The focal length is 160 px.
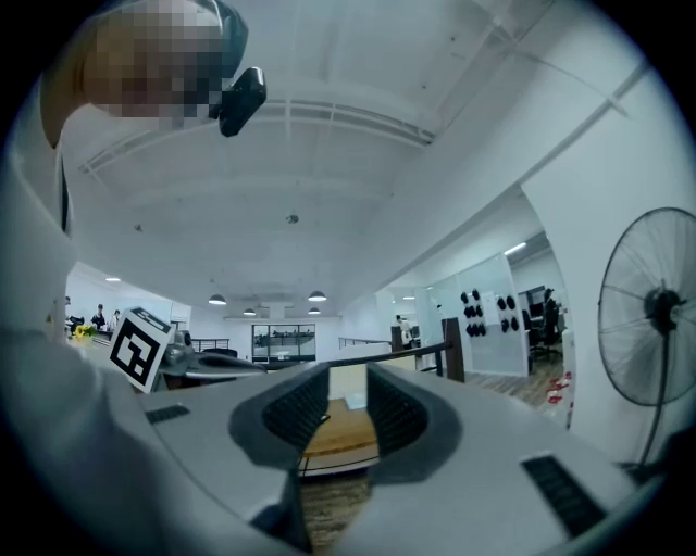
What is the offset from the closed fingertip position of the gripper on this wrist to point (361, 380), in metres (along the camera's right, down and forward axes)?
(0.112, 0.775, 1.122)

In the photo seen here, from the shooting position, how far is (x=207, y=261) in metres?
4.115

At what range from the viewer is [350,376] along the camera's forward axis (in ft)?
4.012

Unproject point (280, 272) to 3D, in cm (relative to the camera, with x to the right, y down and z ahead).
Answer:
(-237.0, -29.8, 538.0)

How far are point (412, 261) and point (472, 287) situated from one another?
6.997ft

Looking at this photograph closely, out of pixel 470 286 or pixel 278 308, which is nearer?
pixel 470 286

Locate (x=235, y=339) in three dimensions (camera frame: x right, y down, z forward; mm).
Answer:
(-4888, 2535, 6017)

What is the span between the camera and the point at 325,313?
23.202 feet

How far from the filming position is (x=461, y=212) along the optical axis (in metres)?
1.424

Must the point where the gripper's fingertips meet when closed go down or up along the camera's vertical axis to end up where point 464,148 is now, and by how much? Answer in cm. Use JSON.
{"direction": "up", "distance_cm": 144.0}

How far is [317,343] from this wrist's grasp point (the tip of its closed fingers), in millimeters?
6773

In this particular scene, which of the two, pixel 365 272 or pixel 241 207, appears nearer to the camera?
pixel 241 207

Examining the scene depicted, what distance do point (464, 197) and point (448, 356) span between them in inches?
68.99

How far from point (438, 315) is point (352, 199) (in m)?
3.772

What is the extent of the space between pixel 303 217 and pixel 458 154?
112.91 inches

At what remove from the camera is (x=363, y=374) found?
125.2cm

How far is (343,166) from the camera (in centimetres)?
233.3

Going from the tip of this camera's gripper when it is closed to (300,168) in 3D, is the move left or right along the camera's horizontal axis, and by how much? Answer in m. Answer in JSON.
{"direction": "left", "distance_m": 0.770}

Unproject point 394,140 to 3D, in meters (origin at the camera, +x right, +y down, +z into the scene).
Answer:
(0.650, -2.017, 1.885)

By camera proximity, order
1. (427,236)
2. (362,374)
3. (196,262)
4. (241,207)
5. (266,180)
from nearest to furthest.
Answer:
(362,374), (427,236), (266,180), (241,207), (196,262)

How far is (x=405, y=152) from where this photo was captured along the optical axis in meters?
2.069

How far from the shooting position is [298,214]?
123.25 inches

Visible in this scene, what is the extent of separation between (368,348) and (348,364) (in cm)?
182.1

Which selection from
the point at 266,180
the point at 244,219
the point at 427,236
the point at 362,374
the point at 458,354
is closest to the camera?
the point at 362,374

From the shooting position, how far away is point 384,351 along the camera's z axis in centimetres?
299.1

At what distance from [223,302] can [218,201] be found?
3050mm

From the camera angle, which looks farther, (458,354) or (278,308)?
(278,308)
